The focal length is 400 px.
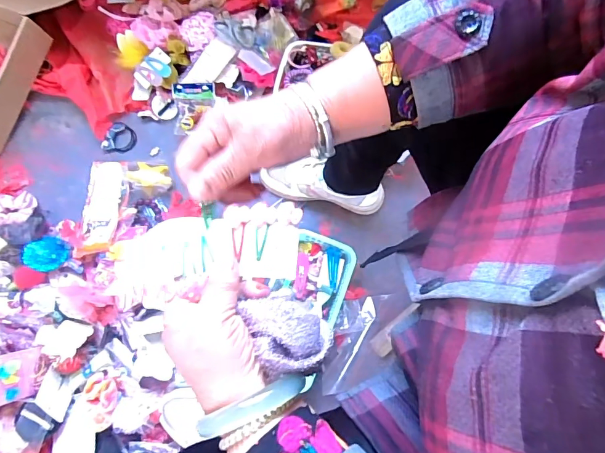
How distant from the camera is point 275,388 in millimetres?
250

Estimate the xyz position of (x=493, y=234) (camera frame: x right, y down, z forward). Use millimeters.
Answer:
(106, 4, 226)

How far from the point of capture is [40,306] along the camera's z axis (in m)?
0.679

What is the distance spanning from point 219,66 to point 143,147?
23.2 cm

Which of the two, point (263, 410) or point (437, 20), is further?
point (437, 20)

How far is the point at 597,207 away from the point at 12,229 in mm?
893

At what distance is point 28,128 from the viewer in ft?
2.776

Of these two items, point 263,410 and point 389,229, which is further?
point 389,229

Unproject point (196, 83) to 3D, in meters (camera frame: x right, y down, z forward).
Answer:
(-0.216, -0.292, 0.824)

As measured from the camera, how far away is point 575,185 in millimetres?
189

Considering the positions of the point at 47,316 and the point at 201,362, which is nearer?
the point at 201,362

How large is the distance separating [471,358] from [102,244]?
0.680 meters

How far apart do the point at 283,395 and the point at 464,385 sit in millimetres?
108

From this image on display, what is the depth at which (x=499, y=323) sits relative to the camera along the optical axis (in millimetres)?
198

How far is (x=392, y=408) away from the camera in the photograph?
1.160ft

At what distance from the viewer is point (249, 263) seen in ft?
0.985

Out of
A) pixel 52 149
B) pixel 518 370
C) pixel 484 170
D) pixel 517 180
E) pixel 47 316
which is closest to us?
pixel 518 370

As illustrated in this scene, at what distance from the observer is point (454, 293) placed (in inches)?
8.66

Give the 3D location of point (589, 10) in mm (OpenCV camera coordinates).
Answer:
(170, -128, 240)

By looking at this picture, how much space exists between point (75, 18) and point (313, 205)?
0.665 metres

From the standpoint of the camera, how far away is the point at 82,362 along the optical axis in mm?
665

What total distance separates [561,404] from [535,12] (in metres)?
0.260

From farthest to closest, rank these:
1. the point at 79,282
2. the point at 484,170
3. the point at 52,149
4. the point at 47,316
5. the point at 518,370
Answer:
the point at 52,149
the point at 79,282
the point at 47,316
the point at 484,170
the point at 518,370
